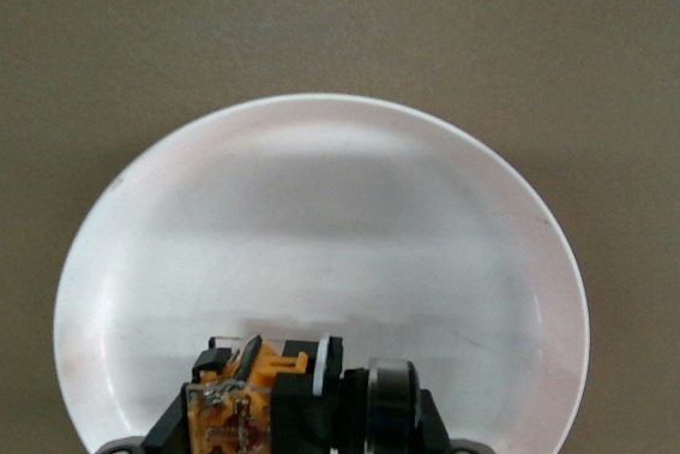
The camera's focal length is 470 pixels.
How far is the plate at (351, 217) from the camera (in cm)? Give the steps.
True size ~ 17.1 cm
Opposite edges: (64, 265), (583, 293)
Apparent size = sqrt((583 - 64)**2 + (293 - 265)**2) = 520 px
Distance from the camera = focal length * true size / apparent size = 470 * 17.1 / 520 = 15.5 cm
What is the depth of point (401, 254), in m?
0.171
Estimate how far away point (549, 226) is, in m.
0.148
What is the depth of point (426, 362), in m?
0.182
